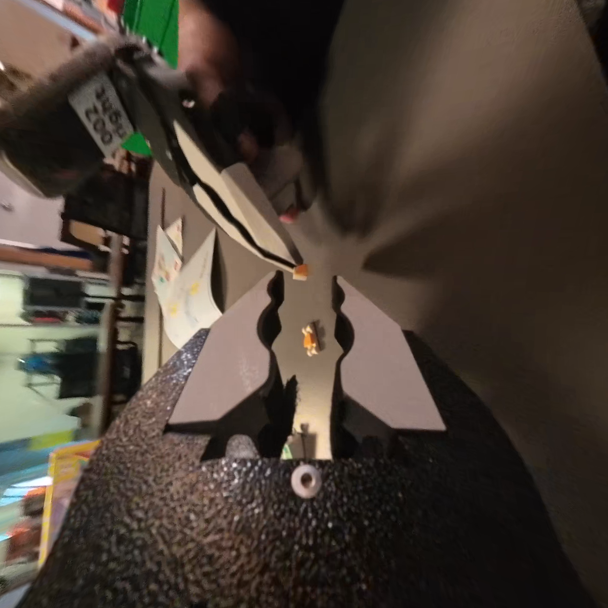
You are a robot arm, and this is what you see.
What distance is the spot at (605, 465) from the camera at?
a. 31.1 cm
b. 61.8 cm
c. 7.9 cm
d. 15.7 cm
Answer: c. 7.9 cm
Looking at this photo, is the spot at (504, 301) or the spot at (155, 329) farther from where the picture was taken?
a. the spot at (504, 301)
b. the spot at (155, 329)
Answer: b. the spot at (155, 329)
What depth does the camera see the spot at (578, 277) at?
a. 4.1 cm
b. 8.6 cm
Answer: b. 8.6 cm
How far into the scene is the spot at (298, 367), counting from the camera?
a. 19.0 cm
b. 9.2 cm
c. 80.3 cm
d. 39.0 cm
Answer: a. 19.0 cm
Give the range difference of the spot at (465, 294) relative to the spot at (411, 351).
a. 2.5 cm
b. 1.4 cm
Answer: a. 2.5 cm
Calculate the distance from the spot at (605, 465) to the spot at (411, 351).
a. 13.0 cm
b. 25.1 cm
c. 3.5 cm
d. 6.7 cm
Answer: d. 6.7 cm
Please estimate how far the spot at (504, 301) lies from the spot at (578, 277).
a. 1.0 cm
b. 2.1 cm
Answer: b. 2.1 cm
